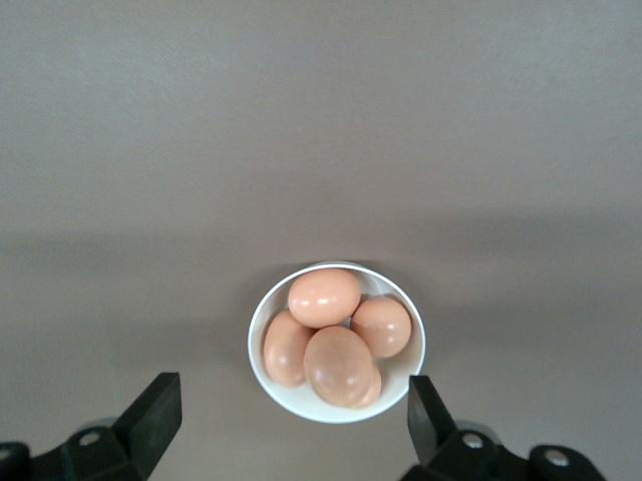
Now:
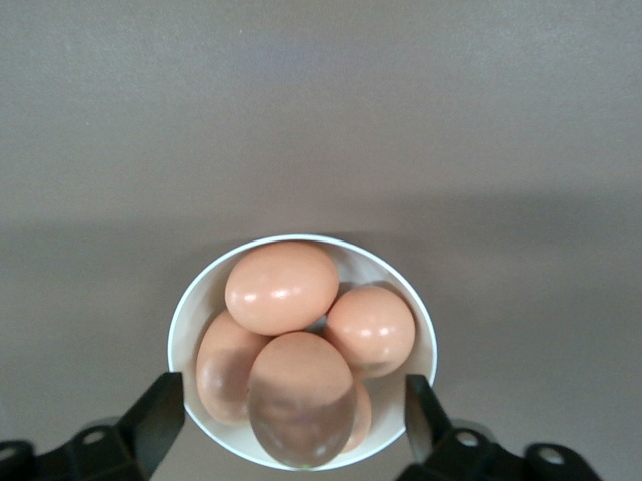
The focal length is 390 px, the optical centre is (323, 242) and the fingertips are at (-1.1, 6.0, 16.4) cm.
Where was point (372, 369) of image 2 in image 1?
[382, 351]
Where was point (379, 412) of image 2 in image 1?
[386, 383]
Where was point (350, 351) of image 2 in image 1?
[368, 339]
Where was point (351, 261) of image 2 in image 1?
[369, 280]
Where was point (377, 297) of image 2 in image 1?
[386, 305]
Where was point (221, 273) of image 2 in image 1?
[282, 287]
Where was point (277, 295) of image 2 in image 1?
[321, 303]
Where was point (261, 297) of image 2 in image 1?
[312, 303]
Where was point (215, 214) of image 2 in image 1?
[276, 246]
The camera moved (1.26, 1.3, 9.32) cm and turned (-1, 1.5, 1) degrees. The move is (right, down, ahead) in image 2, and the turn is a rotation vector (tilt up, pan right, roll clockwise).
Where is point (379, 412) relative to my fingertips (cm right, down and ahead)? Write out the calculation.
Match in image 1: (386, 383)
Lens distortion: small
Without the rotation = (386, 383) rotated by (1, -1.5, -1) degrees = (378, 374)
Shift in y = 374 - 412 = -38 px
Pixels from centre = 374 - 242 = 132 px
Depth = (focal length · move down - pixels from centre · move ahead) / shift = (390 · 1.3 - 132 · 9.32) / (-38) = (507 - 1230.24) / (-38) = -723.24 / (-38) = 19.0 cm
Right of the camera = (x - centre x) · depth / focal length = (379 - 323) · 19.0 / 390 = 2.7 cm
Down from the camera = (y - centre y) · depth / focal length = (412 - 242) · 19.0 / 390 = 8.3 cm
Offset = (right, down, depth) - fingertips = (2.7, 8.3, 19.0) - (-1.1, 6.0, 16.4) = (3.8, 2.3, 2.6) cm
Would the fingertips close on that exact spot? no
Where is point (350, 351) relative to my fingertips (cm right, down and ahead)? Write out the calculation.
Match in image 1: (368, 339)
Lens distortion: small
Without the rotation = (368, 339) rotated by (1, -1.5, -1) degrees = (359, 331)
Shift in y = 331 - 351 = -20 px
Pixels from centre = 331 - 242 = 89 px
Depth = (focal length · move down - pixels from centre · move ahead) / shift = (390 · 1.3 - 89 · 9.32) / (-20) = (507 - 829.48) / (-20) = -322.48 / (-20) = 16.1 cm
Right of the camera = (x - centre x) · depth / focal length = (350 - 323) · 16.1 / 390 = 1.1 cm
Down from the camera = (y - centre y) · depth / focal length = (351 - 242) · 16.1 / 390 = 4.5 cm
Offset = (right, down, depth) - fingertips = (1.1, 4.5, 16.1) - (-1.1, 6.0, 16.4) = (2.2, -1.5, -0.3) cm
Would the fingertips close on that exact spot? maybe
